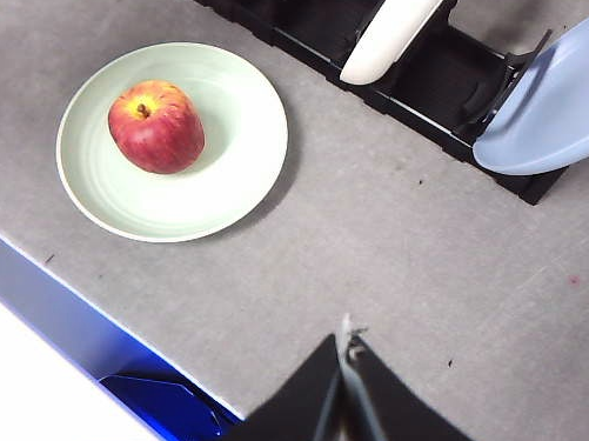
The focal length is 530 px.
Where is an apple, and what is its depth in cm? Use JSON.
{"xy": [155, 125], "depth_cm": 42.0}
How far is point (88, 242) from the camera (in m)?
0.46
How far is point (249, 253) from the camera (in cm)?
46.3
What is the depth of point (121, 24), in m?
0.54
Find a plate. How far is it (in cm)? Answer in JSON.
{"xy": [240, 142], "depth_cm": 49.2}
